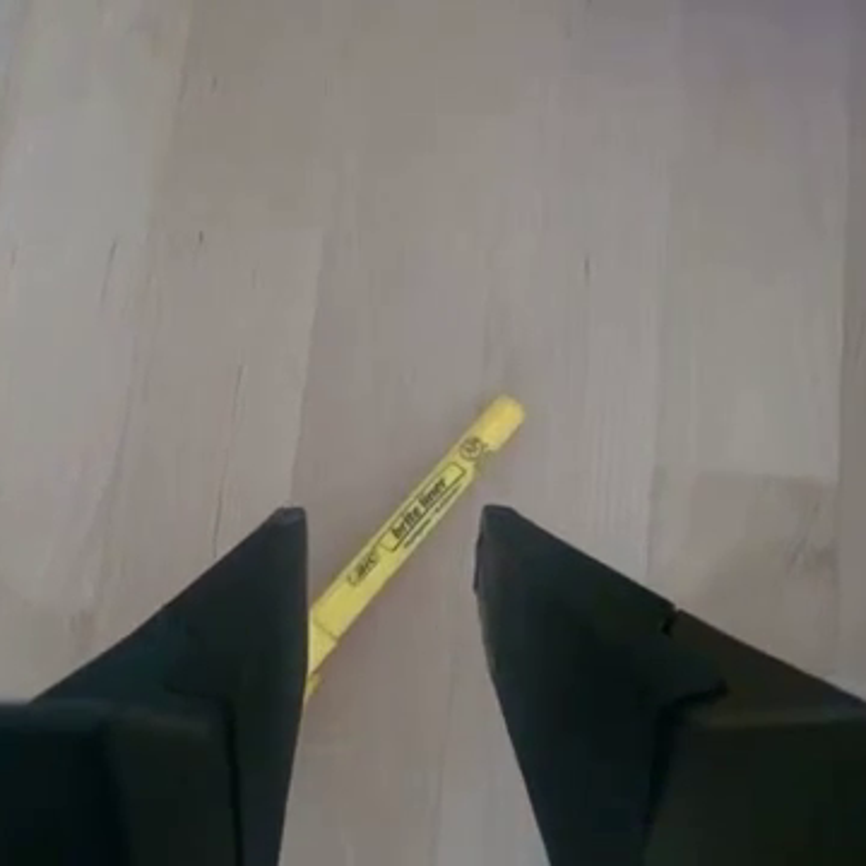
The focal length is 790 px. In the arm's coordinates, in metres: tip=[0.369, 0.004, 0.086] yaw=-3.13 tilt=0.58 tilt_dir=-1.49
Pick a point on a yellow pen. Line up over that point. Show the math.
Yellow pen: pixel (417, 528)
Spot straight below the gripper: (379, 583)
Gap right in the picture ≈ 0.010 m
Gap up in the picture ≈ 0.014 m
Picture right, in the arm's axes = (cos(yaw), sin(yaw)) = (cos(-3.13), sin(-3.13)) = (-1.000, -0.012)
Picture up, in the arm's axes = (-sin(yaw), cos(yaw)) = (0.012, -1.000)
Move = gap right * picture right + gap up * picture up = 0.010 * (-1.000, -0.012) + 0.014 * (0.012, -1.000) = (-0.010, -0.014) m
New position = tip + move = (0.369, 0.004) + (-0.010, -0.014) = (0.359, -0.010) m
Length of the move = sqrt((-0.010)^2 + (-0.014)^2) = 0.017 m
Already lined up (within 0.02 m)? 0.017 < 0.02, so yes
